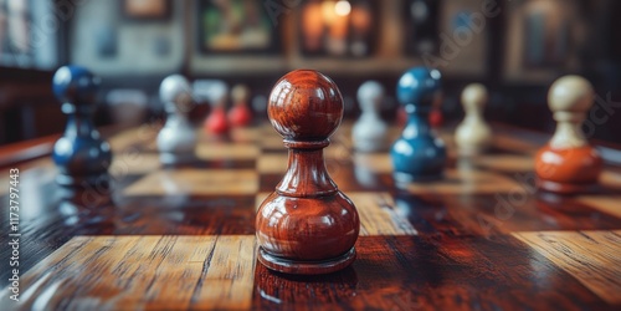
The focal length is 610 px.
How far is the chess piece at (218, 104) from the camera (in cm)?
50.1
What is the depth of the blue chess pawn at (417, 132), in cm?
28.8
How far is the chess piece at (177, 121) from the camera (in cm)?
36.4
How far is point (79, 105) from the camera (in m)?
0.269
